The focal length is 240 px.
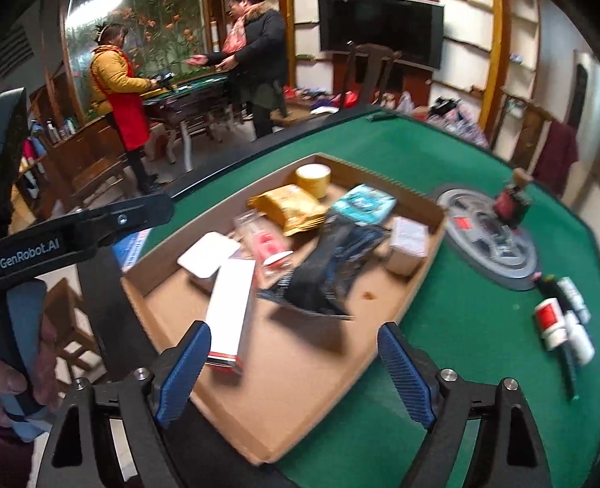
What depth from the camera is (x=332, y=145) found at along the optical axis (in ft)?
1.478

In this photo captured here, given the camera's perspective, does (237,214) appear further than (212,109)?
No

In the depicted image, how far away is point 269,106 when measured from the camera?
1.376 m

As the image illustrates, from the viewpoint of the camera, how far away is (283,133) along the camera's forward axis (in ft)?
1.582

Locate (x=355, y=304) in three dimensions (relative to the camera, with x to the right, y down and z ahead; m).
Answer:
(0.050, 0.053, 0.208)

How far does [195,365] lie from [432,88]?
98.18 inches

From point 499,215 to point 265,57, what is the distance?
1449mm

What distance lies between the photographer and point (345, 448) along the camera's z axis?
0.126 metres

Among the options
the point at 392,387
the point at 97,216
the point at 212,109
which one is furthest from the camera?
the point at 212,109

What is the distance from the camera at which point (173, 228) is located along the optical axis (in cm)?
28.5

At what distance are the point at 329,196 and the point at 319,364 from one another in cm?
21.7

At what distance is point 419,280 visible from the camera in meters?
0.182

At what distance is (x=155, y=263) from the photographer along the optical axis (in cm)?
21.3

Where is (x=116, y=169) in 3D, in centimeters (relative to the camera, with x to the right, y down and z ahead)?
(-121.3, -51.5, 122.2)

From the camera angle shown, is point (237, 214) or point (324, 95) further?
point (324, 95)

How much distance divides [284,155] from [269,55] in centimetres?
121.5

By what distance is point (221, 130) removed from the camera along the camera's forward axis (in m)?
2.475

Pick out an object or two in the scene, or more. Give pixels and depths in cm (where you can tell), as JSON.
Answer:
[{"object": "dark red jar", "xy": [509, 202]}, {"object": "green counter", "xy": [476, 340], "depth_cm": 17.6}]
